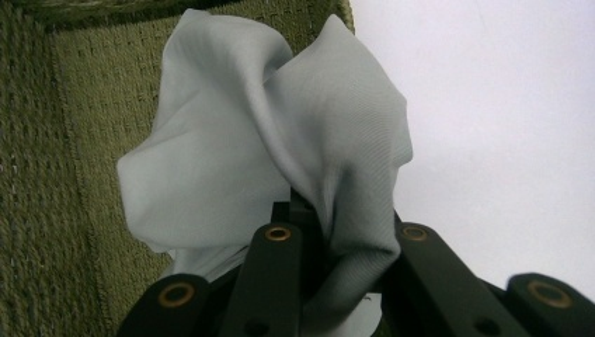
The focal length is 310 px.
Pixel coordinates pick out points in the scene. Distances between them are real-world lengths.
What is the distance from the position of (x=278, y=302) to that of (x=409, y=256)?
3.2cm

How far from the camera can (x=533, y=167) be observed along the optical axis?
319 mm

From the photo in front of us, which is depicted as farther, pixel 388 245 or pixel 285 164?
pixel 285 164

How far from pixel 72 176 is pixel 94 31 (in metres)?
0.137

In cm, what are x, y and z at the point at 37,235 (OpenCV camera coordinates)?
(-19.4, 4.9, 22.5)

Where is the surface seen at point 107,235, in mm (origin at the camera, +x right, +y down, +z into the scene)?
(-180, 63, 286)

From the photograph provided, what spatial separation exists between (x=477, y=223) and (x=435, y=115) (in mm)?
121

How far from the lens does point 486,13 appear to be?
1.033 feet

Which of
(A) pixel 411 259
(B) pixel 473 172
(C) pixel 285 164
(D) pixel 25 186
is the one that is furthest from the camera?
(B) pixel 473 172

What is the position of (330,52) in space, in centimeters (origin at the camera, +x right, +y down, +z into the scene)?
(1.1, -4.0, 10.6)

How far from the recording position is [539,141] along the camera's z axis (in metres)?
0.320

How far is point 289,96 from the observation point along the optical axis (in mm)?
98

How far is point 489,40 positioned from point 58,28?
0.424m

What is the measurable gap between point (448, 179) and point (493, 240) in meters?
0.082

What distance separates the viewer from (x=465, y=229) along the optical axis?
0.316m

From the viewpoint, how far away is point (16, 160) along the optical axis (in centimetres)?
22.0

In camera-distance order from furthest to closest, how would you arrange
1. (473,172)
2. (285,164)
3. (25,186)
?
(473,172), (25,186), (285,164)

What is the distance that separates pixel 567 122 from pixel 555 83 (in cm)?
4.4

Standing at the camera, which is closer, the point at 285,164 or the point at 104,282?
the point at 285,164

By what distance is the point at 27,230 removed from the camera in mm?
217

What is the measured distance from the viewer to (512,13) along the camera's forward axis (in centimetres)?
31.6

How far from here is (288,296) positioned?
0.054m
